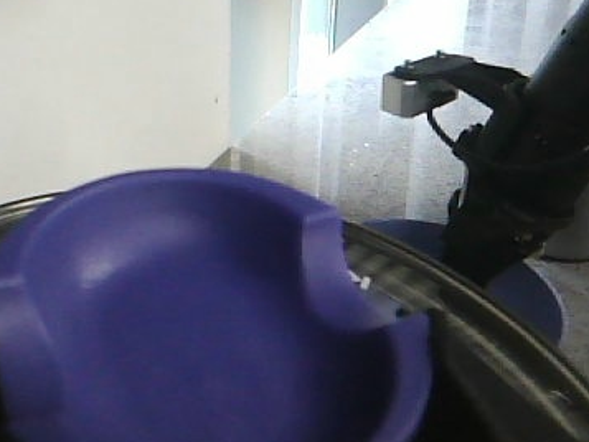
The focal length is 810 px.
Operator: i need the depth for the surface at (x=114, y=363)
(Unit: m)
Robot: 0.10 m from the camera.
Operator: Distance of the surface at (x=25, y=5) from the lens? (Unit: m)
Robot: 0.49 m or so.
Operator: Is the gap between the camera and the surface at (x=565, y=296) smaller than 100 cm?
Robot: yes
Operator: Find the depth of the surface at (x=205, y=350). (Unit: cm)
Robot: Its depth is about 11 cm.
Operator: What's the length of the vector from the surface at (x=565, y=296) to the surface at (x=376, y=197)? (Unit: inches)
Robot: ~8 in
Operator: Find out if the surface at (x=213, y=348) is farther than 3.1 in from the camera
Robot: yes
